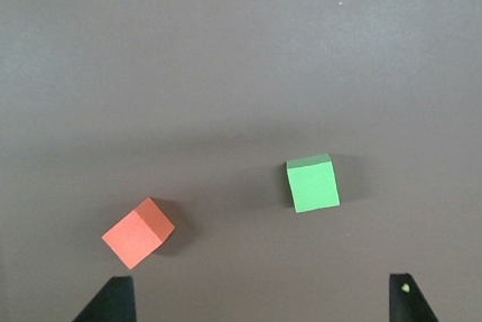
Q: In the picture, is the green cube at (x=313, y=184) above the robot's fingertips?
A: Yes.
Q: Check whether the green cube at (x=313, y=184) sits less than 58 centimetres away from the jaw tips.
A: Yes.
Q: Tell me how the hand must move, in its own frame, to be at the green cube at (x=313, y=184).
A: 4.2 centimetres right, then 6.6 centimetres down, then 39.4 centimetres forward.
